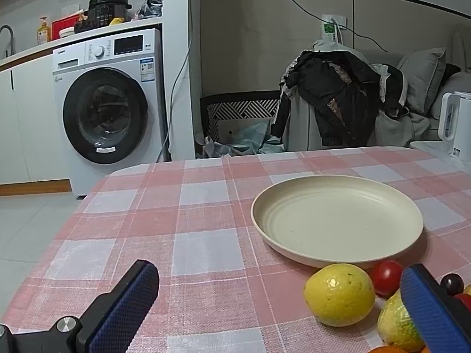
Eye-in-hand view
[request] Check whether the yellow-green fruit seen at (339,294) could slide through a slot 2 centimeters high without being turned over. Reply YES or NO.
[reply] NO
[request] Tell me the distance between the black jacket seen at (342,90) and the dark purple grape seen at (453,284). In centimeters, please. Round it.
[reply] About 99 centimeters
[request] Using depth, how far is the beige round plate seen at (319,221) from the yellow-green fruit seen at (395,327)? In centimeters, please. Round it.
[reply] About 19 centimeters
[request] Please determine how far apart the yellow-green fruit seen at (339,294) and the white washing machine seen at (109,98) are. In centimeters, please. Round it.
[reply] About 155 centimeters
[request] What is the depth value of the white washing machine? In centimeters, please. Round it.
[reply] About 131 centimeters
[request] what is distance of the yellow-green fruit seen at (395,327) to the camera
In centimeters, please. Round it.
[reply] About 16 centimeters
